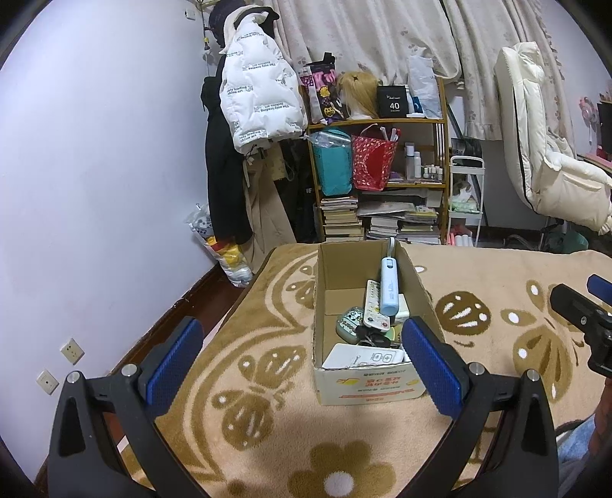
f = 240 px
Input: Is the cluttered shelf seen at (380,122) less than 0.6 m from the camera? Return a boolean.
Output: false
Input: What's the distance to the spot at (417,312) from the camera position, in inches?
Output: Roughly 11.7 in.
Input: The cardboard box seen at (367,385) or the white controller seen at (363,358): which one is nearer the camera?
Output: It's the cardboard box.
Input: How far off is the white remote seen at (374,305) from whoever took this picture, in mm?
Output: Close to 357 mm.
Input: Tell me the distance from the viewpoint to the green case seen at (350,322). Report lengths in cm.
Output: Depth: 35.5 cm.
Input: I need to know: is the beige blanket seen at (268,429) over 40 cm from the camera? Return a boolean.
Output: false
